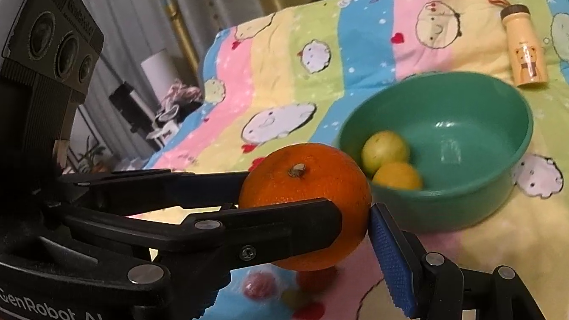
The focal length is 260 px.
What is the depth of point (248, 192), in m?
0.112
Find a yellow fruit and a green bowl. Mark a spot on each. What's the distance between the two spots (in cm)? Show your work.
Yellow fruit: at (384, 147), depth: about 27.6 cm
Green bowl: at (466, 126), depth: about 28.9 cm
Offset across the image: about 12.4 cm
Depth offset = 28.9 - 27.6 = 1.3 cm
Straight-line distance = sqrt(offset across the image^2 + depth offset^2) = sqrt(12.4^2 + 1.3^2) = 12.5 cm
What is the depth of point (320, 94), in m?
0.591
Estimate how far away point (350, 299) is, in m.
0.187
